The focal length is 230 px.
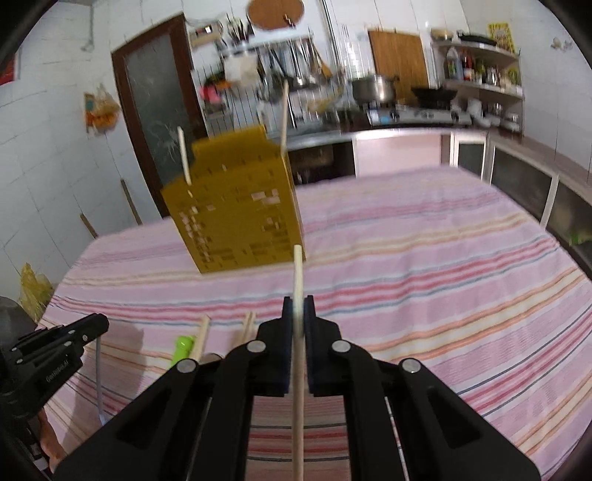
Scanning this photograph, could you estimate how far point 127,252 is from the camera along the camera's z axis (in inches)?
15.35

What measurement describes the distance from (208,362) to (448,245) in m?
0.28

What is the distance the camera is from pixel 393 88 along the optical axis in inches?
36.13

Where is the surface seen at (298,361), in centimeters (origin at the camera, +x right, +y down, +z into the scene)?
(0.1, 5.8, 10.2)

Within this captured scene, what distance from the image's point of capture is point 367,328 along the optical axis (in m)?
0.19

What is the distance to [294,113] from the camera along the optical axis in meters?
1.26

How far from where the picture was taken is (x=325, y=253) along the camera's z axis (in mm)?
282

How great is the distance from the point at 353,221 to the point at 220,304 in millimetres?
213

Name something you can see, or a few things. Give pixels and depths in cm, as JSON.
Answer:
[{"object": "chopstick", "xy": [298, 333], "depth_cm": 10.9}]

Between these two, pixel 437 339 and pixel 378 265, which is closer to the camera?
pixel 437 339

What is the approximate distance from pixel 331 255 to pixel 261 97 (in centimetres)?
131.8

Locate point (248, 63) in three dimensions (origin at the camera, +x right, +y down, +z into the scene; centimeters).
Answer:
(-28.3, -105.2, 100.6)

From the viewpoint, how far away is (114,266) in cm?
35.7

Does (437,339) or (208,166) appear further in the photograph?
(208,166)

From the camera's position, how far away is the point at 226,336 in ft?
0.68

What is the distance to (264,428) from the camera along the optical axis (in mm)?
129

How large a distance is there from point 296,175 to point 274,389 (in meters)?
1.13

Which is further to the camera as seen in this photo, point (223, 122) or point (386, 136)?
point (223, 122)
